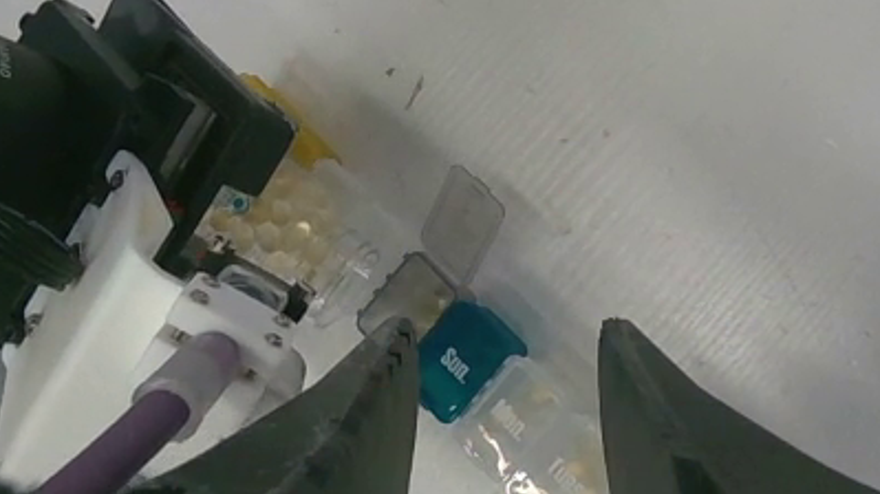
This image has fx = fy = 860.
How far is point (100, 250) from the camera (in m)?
0.177
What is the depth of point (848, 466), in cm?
27.9
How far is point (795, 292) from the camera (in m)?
0.293
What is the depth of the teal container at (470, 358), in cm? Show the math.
Real size ≈ 3.0 cm
Opposite edges: (428, 329), (487, 386)
Size in pixels = √((487 - 428)² + (386 - 329)²) = 82 px
Depth = focal length · real size / size in pixels = 860 · 3.0 / 82 = 31.5 cm
